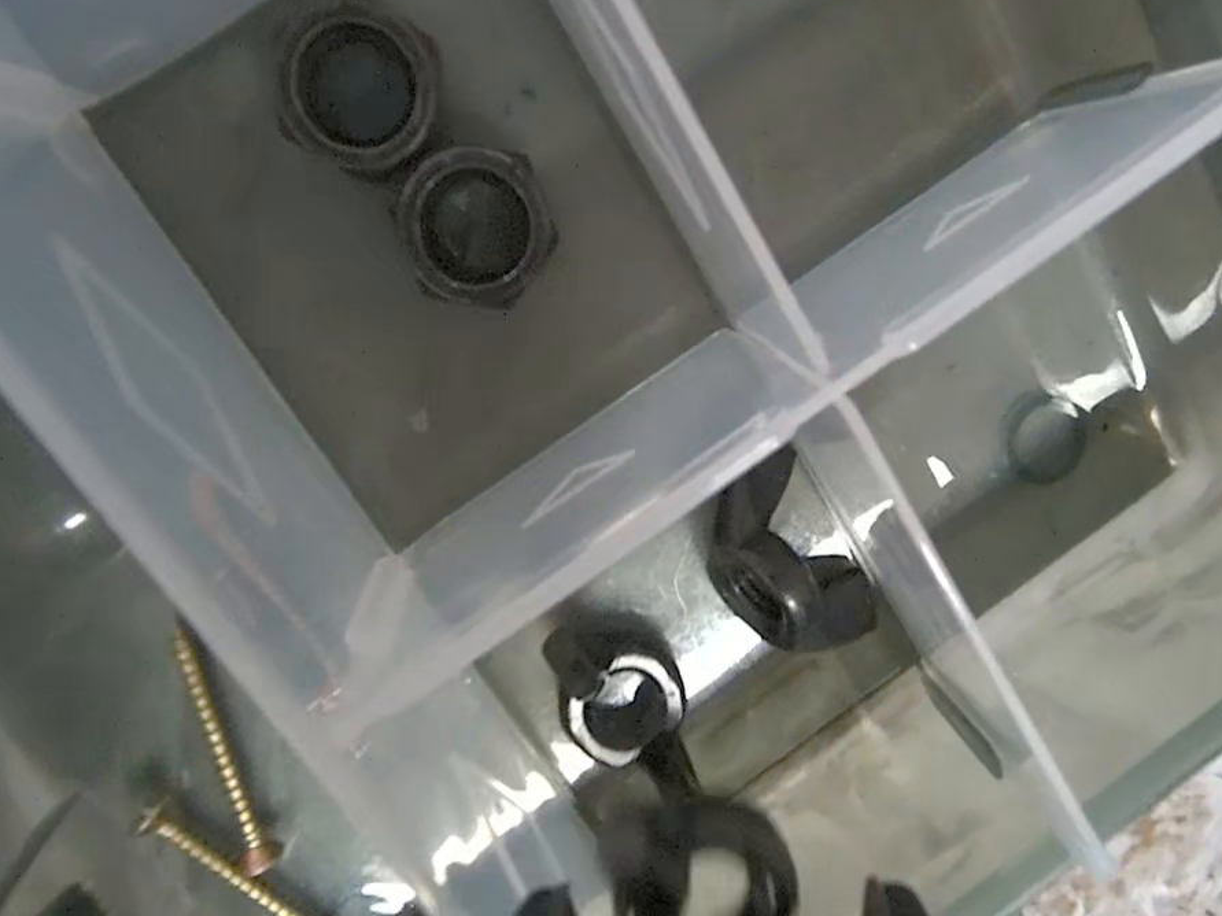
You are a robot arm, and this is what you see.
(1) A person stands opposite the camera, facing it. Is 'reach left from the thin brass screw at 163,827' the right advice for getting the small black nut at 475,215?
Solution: Yes
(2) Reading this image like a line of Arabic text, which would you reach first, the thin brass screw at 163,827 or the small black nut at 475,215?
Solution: The small black nut
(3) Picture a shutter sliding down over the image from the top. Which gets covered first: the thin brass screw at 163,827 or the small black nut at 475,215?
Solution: The small black nut
